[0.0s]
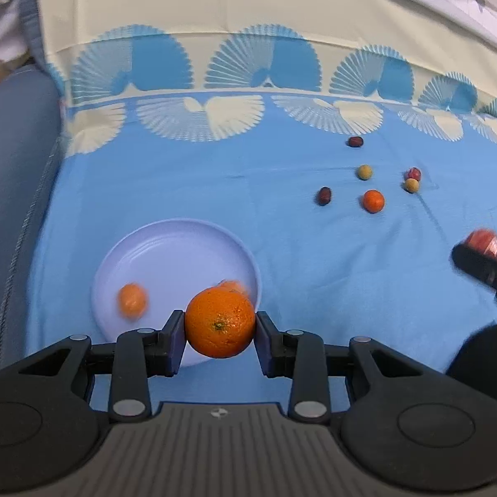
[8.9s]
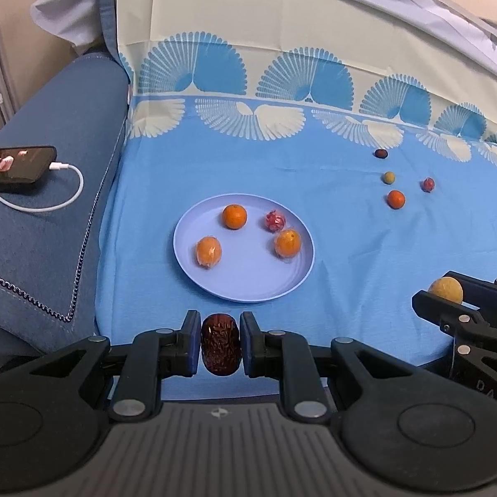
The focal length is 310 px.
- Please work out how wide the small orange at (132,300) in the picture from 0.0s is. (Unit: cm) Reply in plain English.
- Probably around 3.8 cm.
